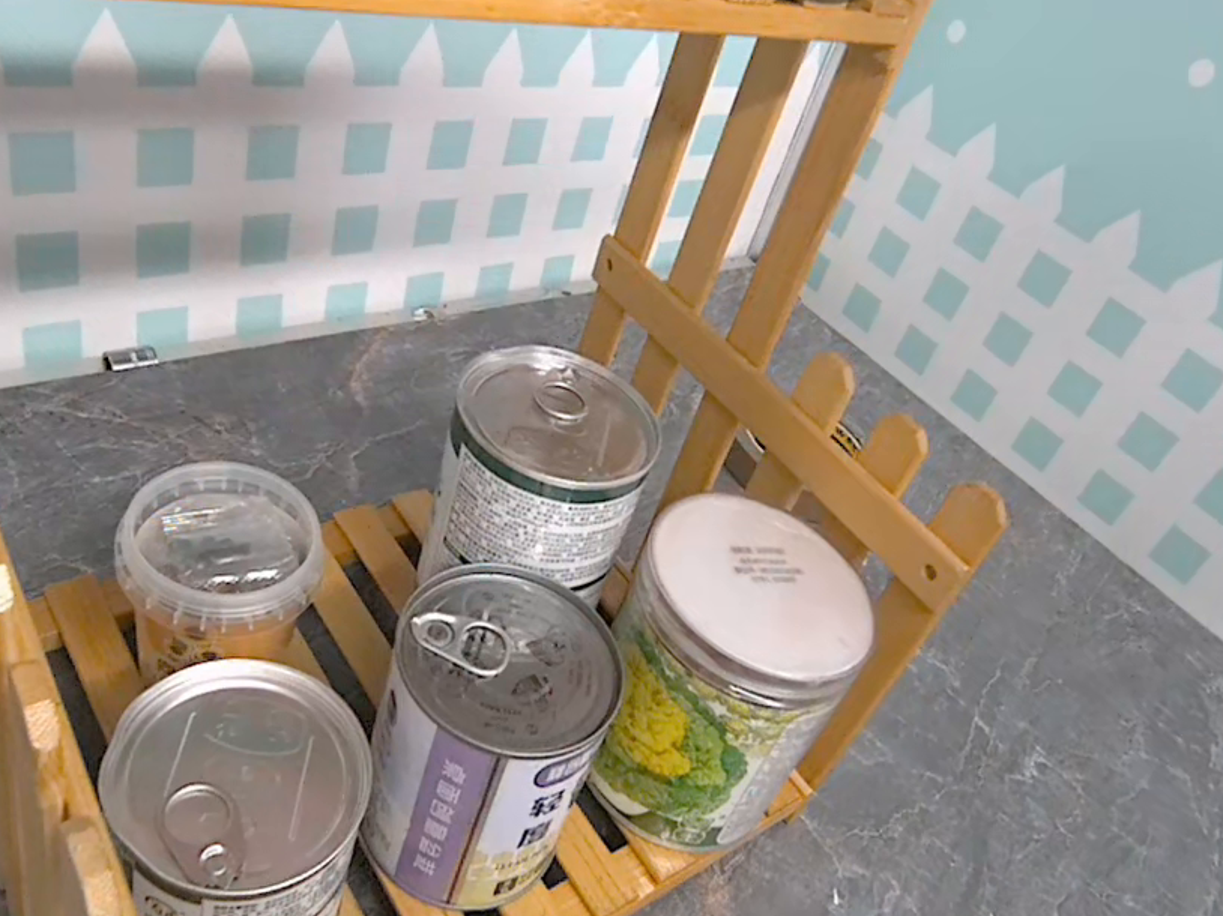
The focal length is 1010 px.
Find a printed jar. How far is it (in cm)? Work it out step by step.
Pixel: (750, 620)
Opposite edges: (659, 843), (790, 515)
Apparent size = sqrt((790 - 659)**2 + (843 - 515)**2) = 353 px
True size ~ 12.5 cm
Distance from the camera = focal length * true size / apparent size = 1010 * 12.5 / 353 = 35.8 cm
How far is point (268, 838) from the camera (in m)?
0.280
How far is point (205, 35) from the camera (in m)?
0.500
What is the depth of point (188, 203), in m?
0.551
